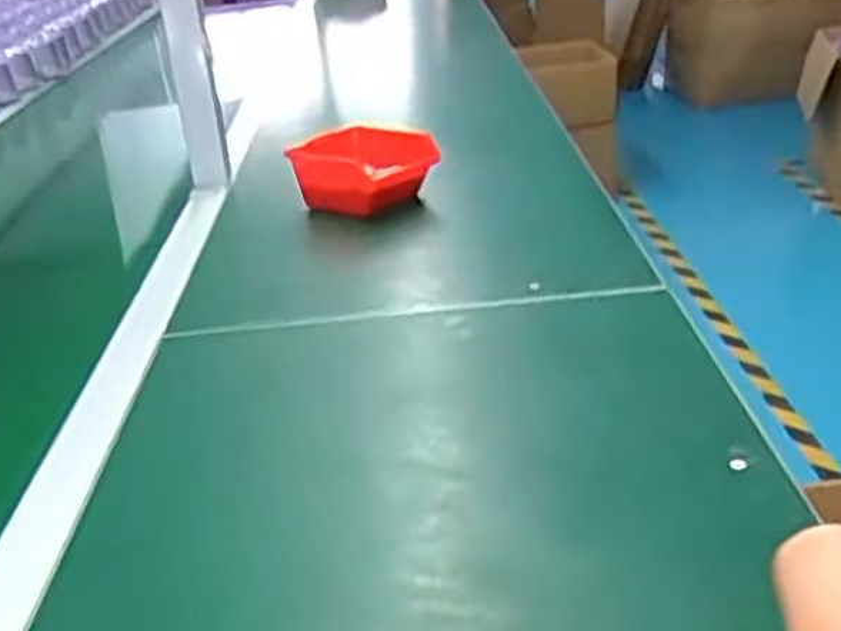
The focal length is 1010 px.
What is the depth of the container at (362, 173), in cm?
103.1
